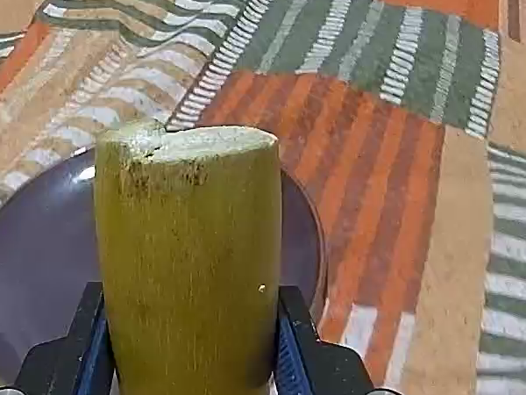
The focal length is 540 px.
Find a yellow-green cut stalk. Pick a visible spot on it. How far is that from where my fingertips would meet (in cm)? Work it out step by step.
Where the fingertips would meet: pixel (192, 320), depth ~ 12.9 cm
Yellow-green cut stalk: pixel (188, 326), depth ~ 9.6 cm
Forward = object depth - fingertip depth = 9.6 - 12.9 = -3.3 cm
Right of the fingertips ~ -0.1 cm
Down from the fingertips ~ -0.8 cm
Total distance = sqrt(forward**2 + right**2 + down**2) = sqrt((-3.3)**2 + (-0.1)**2 + (-0.8)**2) = 3.4 cm
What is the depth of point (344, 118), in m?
0.364
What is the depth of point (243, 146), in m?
0.092
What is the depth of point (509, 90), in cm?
36.3
